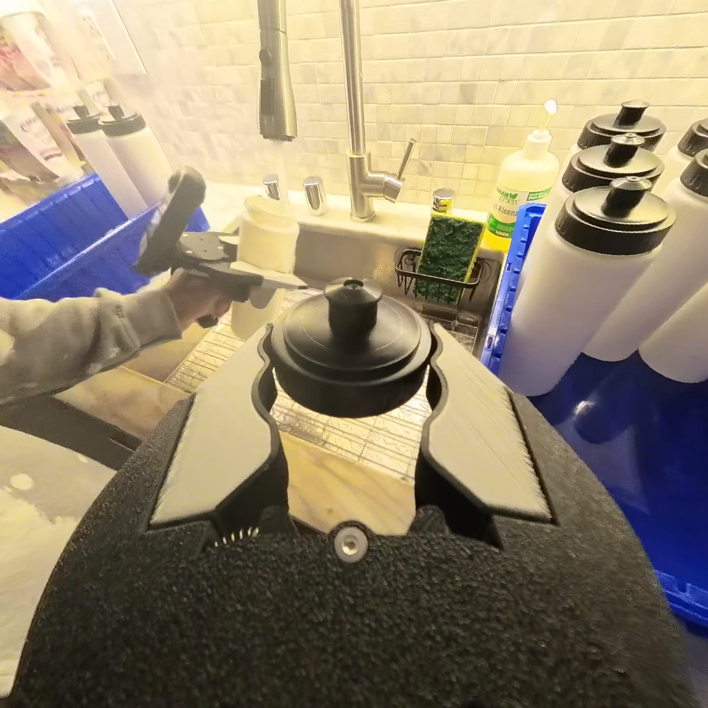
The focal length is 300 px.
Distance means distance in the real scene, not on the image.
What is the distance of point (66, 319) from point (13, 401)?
0.339 feet

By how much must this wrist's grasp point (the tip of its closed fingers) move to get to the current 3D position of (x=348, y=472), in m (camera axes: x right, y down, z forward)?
(-0.006, 0.142, 0.166)

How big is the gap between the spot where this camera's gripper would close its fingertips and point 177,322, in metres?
0.317

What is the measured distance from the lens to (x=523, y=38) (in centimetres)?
40.1

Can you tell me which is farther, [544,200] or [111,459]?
[544,200]

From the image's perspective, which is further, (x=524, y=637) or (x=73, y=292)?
(x=73, y=292)

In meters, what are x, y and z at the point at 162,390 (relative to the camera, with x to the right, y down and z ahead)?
(-0.260, 0.050, 0.404)

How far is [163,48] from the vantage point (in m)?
0.590

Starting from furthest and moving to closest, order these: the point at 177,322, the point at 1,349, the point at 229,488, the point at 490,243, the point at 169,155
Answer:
the point at 169,155
the point at 490,243
the point at 177,322
the point at 1,349
the point at 229,488

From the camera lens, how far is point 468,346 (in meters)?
0.600

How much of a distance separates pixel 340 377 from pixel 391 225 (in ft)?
1.837

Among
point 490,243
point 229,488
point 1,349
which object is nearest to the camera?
point 229,488

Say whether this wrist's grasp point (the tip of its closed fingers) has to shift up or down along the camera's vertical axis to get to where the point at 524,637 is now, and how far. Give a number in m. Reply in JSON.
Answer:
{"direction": "down", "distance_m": 0.054}

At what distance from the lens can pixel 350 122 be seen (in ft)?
1.596

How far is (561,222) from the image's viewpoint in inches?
8.61

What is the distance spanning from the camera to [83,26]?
615 millimetres

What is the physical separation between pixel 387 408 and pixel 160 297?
36.0 cm

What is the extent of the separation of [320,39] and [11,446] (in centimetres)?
66.9

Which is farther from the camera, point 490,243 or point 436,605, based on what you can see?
point 490,243

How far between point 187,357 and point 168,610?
0.696 m

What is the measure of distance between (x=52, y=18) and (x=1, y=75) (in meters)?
0.198

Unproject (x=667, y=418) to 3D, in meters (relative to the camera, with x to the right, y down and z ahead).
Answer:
(0.334, 0.069, 0.317)

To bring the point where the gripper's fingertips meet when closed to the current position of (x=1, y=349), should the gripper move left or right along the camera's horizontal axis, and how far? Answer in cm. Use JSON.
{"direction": "left", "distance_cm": 32.7}

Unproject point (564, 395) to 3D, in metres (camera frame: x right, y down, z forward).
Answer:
(0.244, 0.048, 0.344)

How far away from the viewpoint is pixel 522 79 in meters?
0.430

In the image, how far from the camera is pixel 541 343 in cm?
27.8

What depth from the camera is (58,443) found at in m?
0.382
